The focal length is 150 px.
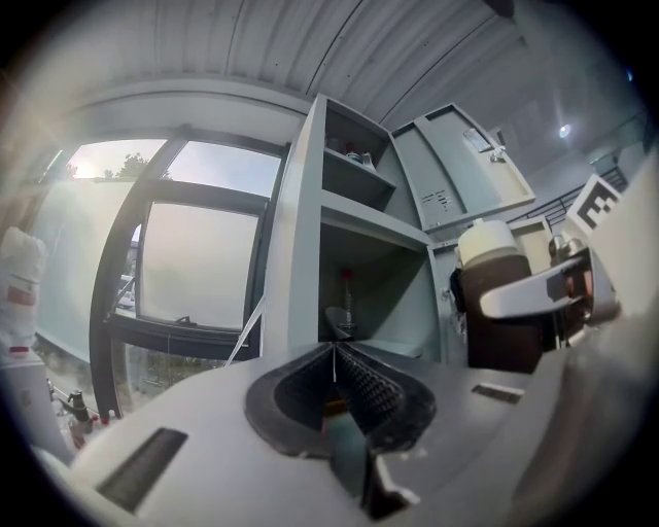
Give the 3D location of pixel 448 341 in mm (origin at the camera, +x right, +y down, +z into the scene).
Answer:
(224, 147, 237)

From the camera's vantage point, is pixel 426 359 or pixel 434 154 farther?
pixel 434 154

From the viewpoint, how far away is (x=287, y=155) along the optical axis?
1.09 m

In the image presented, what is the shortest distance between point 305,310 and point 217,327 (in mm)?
972

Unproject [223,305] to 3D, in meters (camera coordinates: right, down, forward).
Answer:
(-0.649, 0.248, 0.820)

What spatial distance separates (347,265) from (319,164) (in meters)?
0.35

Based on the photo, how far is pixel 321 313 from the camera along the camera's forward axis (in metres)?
0.50

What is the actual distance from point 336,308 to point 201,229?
3.186ft

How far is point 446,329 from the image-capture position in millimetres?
244

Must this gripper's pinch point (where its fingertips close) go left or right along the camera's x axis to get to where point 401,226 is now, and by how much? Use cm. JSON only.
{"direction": "right", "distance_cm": 11.9}

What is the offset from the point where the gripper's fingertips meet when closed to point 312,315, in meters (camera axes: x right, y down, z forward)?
(-0.026, -0.003, 0.037)

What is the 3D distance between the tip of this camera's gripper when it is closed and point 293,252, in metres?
0.09

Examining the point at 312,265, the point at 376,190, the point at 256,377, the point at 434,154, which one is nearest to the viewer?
the point at 256,377

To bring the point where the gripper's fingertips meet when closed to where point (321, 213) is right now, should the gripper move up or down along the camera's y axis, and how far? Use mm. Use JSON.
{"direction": "up", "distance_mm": 122}

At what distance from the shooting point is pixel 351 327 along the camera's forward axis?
19.15 inches

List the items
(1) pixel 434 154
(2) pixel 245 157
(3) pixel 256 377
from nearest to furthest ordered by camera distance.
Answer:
(3) pixel 256 377 < (1) pixel 434 154 < (2) pixel 245 157

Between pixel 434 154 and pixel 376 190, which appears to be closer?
pixel 434 154

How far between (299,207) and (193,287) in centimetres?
101.0

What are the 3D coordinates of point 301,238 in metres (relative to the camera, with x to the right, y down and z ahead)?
(-0.032, -0.029, 0.166)

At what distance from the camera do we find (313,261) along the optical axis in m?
0.16

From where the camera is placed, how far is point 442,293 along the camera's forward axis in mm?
182

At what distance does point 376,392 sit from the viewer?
62mm

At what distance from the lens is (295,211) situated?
7.24 inches

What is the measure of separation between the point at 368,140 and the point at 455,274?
56.9 centimetres

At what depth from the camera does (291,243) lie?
16.7 cm

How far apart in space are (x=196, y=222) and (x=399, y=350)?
121.7cm
